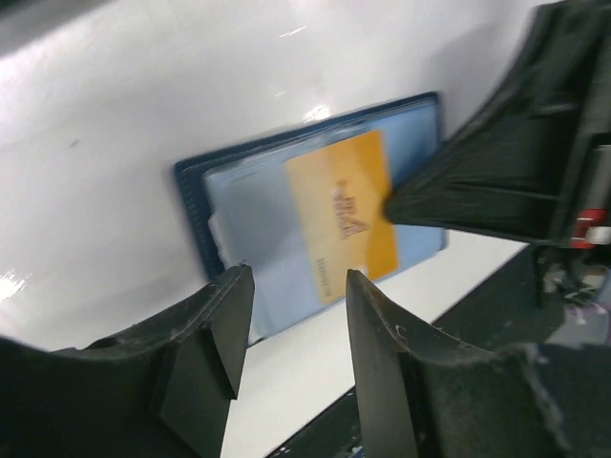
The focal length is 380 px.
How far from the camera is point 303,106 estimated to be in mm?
179

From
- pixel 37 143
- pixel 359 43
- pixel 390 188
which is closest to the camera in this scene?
pixel 37 143

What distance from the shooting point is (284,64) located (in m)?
0.169

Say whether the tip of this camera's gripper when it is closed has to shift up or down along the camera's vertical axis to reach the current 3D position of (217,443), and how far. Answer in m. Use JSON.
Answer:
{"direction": "down", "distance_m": 0.037}

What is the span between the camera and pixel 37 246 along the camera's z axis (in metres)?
0.141

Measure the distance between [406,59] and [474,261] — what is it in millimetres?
161

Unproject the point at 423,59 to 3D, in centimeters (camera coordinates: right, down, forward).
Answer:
(6.3, -9.6, 20.6)

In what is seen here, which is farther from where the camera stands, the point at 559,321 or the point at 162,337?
the point at 559,321

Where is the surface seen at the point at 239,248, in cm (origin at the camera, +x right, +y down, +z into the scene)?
(-3.4, 0.8, 18.0)

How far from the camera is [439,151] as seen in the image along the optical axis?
0.187m

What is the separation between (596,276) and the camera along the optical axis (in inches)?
15.83

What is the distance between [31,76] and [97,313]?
94mm

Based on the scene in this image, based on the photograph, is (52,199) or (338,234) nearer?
(52,199)

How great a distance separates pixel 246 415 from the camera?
0.717 ft

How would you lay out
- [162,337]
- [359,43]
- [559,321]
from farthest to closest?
[559,321] > [359,43] > [162,337]

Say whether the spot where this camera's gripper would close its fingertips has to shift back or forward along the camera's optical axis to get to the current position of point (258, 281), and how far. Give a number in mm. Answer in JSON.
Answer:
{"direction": "forward", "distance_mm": 40}

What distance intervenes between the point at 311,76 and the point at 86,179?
4.25 inches

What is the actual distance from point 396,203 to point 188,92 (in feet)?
0.375

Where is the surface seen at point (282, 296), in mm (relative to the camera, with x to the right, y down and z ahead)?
(-15, 34, 198)

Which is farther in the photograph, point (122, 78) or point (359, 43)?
point (359, 43)

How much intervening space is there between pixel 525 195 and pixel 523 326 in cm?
23.4

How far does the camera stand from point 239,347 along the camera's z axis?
4.61 inches

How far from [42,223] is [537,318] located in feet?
1.317

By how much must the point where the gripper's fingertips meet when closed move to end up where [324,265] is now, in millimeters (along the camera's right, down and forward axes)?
(12, 2, 55)

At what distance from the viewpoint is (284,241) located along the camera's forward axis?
0.189 m

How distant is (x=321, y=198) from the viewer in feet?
0.627

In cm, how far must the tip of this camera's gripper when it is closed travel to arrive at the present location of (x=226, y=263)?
4.7
